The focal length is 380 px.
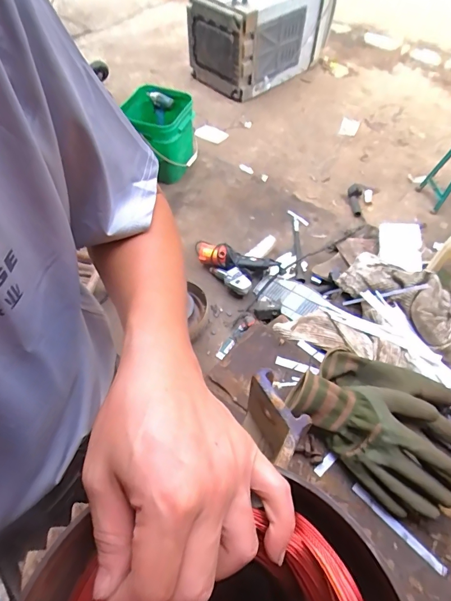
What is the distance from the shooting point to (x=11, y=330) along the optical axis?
0.858ft

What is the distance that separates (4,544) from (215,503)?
13.16 inches

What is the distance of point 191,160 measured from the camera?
2068 mm

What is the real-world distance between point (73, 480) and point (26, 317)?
247 mm

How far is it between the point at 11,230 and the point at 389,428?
435 mm

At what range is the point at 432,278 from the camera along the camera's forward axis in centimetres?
56.9

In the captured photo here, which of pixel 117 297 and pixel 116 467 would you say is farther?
pixel 117 297

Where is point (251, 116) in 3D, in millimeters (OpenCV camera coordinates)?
(169, -1192, 2463)

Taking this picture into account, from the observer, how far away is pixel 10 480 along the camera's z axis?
333 millimetres

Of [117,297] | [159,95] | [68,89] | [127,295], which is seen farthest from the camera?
[159,95]

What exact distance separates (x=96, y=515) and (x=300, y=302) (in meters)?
1.349

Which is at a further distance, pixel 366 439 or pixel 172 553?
pixel 366 439

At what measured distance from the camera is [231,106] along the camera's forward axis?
8.643ft

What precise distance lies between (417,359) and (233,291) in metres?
1.117

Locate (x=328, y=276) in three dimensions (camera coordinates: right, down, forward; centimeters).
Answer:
(42.6, -10.0, 156.3)

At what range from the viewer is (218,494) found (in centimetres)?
19.4

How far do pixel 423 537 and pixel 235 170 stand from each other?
1.859 m

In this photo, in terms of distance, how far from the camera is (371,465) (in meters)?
0.453

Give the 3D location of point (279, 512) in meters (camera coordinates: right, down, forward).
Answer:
(0.031, 0.121, 0.216)

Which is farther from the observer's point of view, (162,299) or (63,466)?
(63,466)

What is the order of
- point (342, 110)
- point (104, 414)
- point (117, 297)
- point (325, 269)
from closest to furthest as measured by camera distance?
point (104, 414)
point (117, 297)
point (325, 269)
point (342, 110)

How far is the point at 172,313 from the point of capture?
0.269 m

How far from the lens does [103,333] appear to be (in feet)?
1.452
